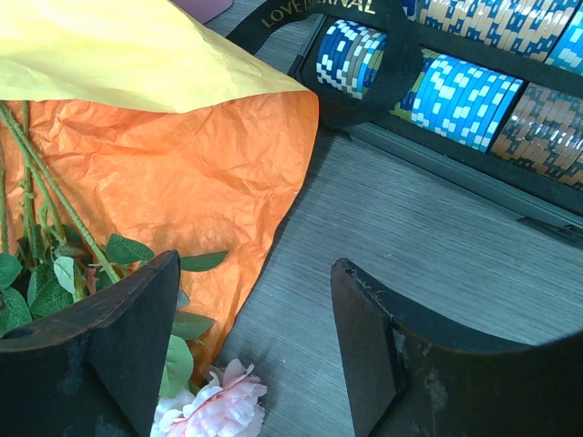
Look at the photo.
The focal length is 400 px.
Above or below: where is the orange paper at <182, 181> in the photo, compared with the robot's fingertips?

above

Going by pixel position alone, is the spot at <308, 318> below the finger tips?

yes

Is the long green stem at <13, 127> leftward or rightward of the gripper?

left

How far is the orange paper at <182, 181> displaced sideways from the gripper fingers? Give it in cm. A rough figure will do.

6 to the left

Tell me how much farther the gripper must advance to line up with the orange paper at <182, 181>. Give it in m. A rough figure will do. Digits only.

0.14

